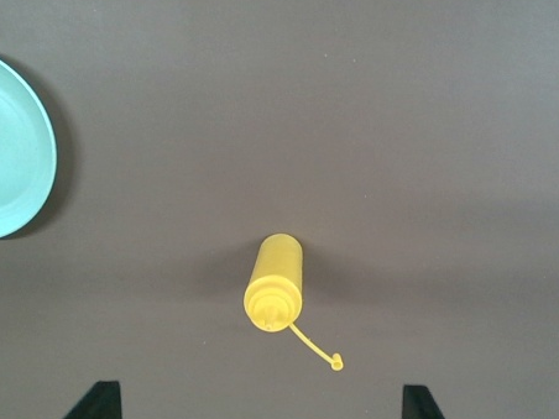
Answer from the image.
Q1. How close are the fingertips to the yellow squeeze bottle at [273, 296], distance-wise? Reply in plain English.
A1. Looks like 210 millimeters.

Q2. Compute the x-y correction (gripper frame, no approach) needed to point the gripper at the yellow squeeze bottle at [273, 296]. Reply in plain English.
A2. Move the gripper 6 millimeters left and 23 millimeters down.

